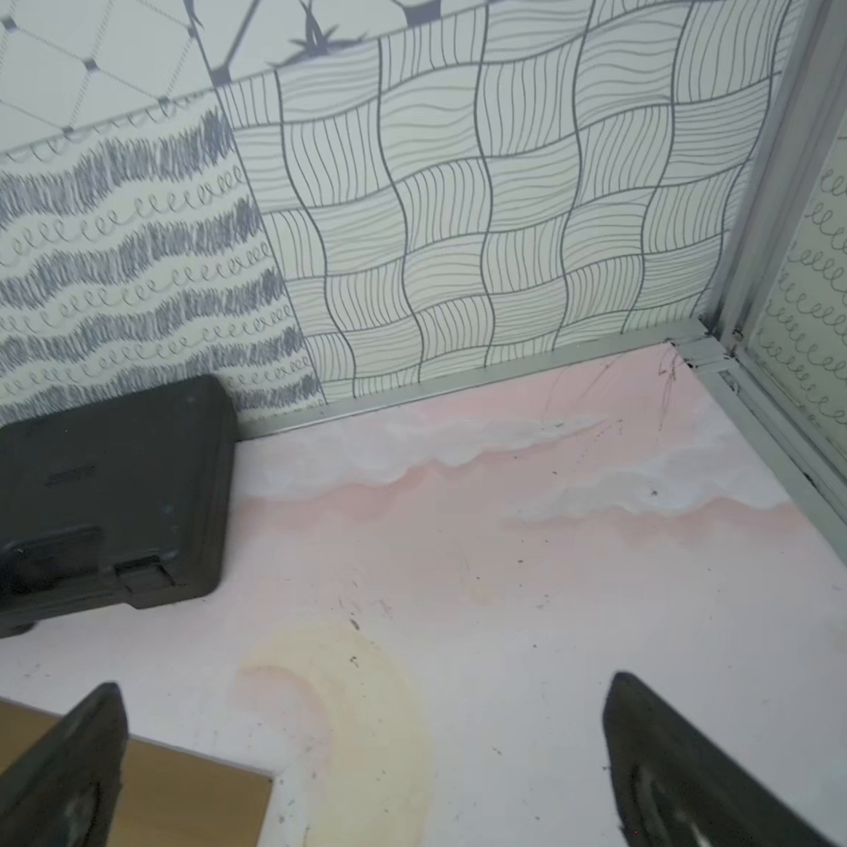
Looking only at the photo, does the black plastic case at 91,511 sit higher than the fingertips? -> yes
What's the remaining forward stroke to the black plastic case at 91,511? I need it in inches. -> 10 in
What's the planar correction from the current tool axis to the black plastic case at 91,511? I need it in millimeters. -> 209 mm left, 135 mm down
